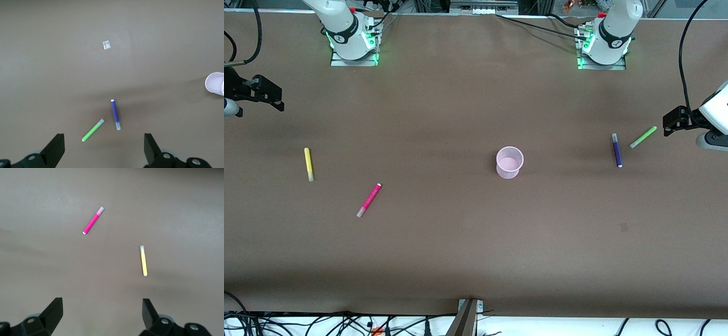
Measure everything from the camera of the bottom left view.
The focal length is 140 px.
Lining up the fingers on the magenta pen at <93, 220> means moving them 7 centimetres left and 14 centimetres up.
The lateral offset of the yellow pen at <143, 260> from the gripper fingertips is 15 centimetres right.
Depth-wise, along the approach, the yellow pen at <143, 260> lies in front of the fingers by 42 centimetres.
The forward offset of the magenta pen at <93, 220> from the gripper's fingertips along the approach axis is 41 centimetres.
